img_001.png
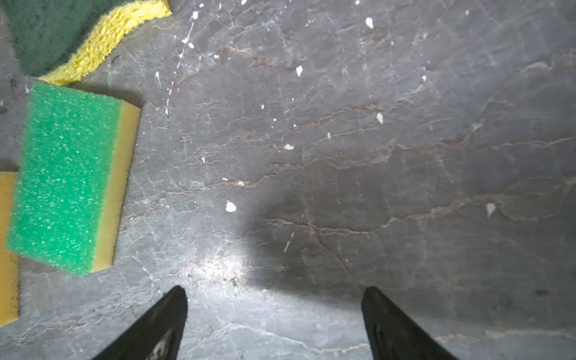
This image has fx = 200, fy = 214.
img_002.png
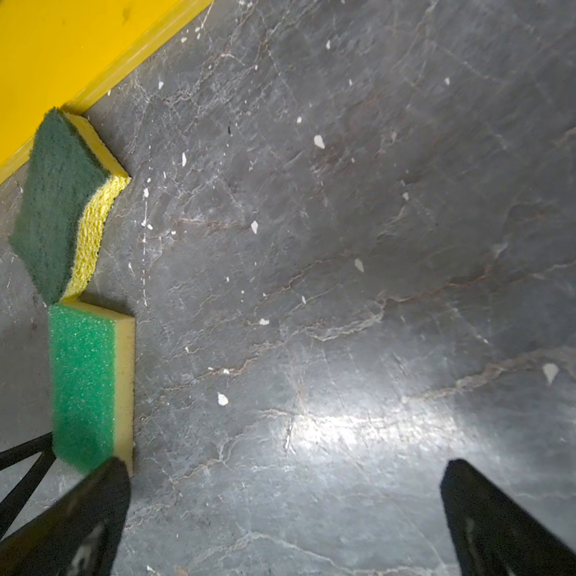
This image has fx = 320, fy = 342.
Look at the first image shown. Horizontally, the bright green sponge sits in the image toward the left.
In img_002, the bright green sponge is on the left.
